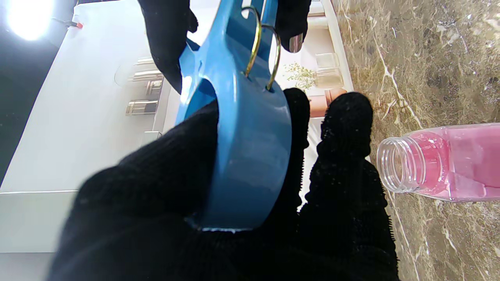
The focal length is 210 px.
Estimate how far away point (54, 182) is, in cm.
68.0
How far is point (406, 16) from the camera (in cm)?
34.0
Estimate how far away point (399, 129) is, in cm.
38.7
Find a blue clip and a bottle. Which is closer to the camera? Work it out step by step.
Blue clip: at (229, 209), depth ≈ 7.8 cm
Bottle: at (438, 163), depth ≈ 15.8 cm
Comparison: 7.8 < 15.8
Closer to the camera: blue clip
